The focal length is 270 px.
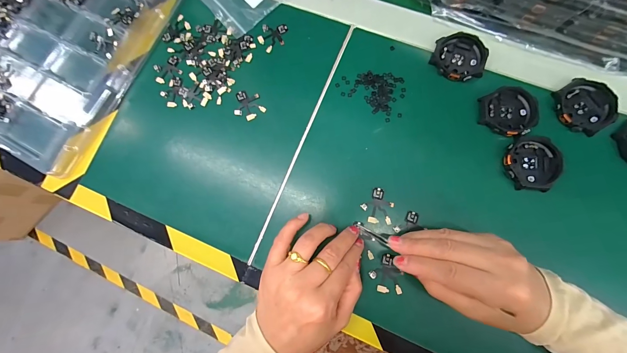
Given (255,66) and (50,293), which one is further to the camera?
(50,293)

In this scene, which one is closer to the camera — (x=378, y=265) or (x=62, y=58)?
(x=378, y=265)

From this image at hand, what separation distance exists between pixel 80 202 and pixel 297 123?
0.251m

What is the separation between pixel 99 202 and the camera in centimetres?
29.2

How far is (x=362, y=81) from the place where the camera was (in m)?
0.293

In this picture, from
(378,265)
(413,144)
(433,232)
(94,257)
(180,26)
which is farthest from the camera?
(94,257)

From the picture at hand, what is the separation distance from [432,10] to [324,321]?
0.337 metres

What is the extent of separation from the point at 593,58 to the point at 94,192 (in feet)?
1.790

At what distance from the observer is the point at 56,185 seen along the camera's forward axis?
30.1 centimetres

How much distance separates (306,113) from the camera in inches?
11.47

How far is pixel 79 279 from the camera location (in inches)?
44.79

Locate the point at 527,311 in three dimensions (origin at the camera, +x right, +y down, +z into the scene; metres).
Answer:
(0.145, 0.092, 0.183)

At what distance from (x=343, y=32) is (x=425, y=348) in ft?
1.091

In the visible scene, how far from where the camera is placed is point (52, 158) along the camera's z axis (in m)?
0.296

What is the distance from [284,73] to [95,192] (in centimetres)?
24.6

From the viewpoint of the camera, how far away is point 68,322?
1092 mm

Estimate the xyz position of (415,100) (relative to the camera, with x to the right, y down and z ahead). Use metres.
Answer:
(0.109, -0.081, 0.287)

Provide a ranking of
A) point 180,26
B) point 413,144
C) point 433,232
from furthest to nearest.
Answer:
point 180,26 → point 413,144 → point 433,232

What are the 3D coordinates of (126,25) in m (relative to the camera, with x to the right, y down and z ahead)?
(-0.216, -0.174, 0.312)

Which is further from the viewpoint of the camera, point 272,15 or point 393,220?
point 272,15

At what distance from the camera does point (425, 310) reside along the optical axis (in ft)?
0.826

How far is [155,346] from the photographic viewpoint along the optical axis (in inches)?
39.78

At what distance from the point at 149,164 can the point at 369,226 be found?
24.5 cm
